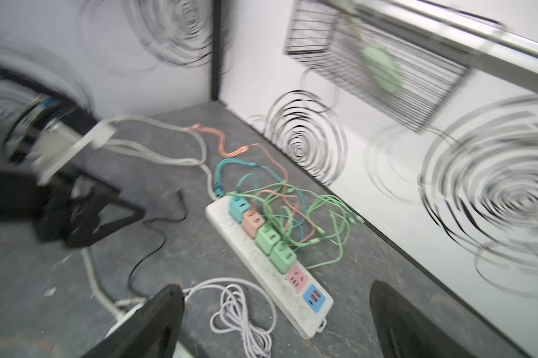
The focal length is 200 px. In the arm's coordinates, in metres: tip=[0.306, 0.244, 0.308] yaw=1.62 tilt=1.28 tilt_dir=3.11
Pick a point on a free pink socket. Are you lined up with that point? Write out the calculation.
Free pink socket: pixel (295, 277)
Spot straight below the gripper: below the picture
Offset right in the picture: about 0.112 m
Offset up in the picture: about 0.119 m
Picture right, in the arm's axes = (cos(yaw), sin(yaw)) = (cos(1.62), sin(1.62)) = (-0.049, 0.999)
Picture up, in the arm's axes = (-sin(yaw), cos(yaw)) = (-0.999, -0.049)
Move = offset right * picture right + offset up * picture up = 0.112 * (-0.049, 0.999) + 0.119 * (-0.999, -0.049) = (-0.124, 0.106) m
New position = tip + move = (0.306, 0.244) + (-0.124, 0.106) = (0.182, 0.350) m
Length of the move = sqrt((-0.124)^2 + 0.106^2) = 0.163 m
Lined up (within 0.02 m)? 0.163 >= 0.02, so no
